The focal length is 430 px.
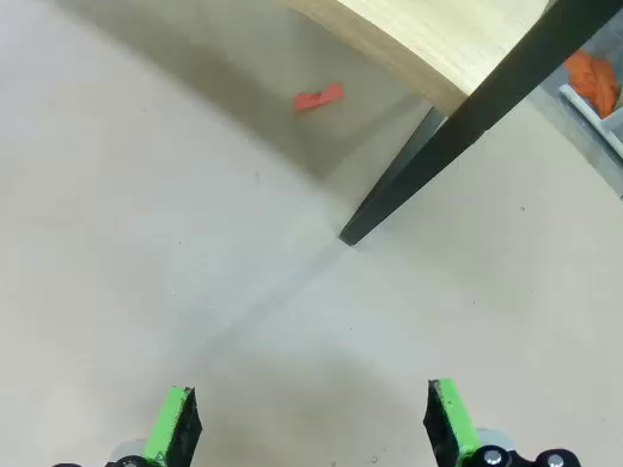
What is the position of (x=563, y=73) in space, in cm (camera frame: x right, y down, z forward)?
(109.7, -70.7, 156.6)

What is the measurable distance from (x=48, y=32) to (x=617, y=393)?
0.555 m

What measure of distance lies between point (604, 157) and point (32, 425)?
6.435 feet

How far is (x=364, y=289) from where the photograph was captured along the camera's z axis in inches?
10.51

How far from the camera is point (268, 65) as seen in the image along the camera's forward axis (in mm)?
294

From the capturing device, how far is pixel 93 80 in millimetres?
268

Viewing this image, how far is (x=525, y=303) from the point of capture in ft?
0.938

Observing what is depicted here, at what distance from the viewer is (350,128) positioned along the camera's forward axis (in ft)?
0.958

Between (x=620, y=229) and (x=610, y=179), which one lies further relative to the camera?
(x=610, y=179)

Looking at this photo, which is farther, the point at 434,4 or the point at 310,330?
the point at 310,330

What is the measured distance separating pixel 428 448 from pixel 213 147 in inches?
9.51

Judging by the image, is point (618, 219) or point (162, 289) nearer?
point (162, 289)

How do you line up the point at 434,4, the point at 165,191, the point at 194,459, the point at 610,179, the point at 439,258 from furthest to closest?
the point at 610,179, the point at 439,258, the point at 165,191, the point at 194,459, the point at 434,4

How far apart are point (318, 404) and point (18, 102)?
0.975 feet

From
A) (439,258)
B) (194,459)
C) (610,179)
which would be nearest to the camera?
(194,459)

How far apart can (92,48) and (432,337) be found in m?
0.318

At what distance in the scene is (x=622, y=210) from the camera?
1.081 feet

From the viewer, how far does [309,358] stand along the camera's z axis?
0.824ft

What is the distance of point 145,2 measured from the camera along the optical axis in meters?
0.291

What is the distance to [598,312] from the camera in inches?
11.74

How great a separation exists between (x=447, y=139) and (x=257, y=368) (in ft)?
0.570

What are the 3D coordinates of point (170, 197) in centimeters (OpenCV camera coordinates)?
(-8.8, -2.3, 25.9)

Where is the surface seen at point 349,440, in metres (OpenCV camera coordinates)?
(0.025, 0.126, 0.244)
